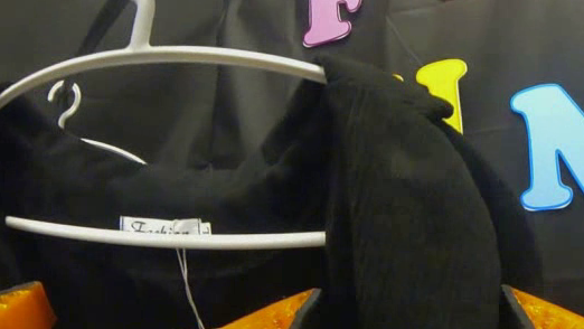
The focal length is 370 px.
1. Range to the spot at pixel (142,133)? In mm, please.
1112
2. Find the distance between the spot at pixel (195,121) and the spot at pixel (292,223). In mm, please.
1101
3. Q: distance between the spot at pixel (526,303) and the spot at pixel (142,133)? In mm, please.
1177
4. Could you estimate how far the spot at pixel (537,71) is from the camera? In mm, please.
608
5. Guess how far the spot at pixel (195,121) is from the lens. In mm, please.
1206
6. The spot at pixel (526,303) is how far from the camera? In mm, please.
104
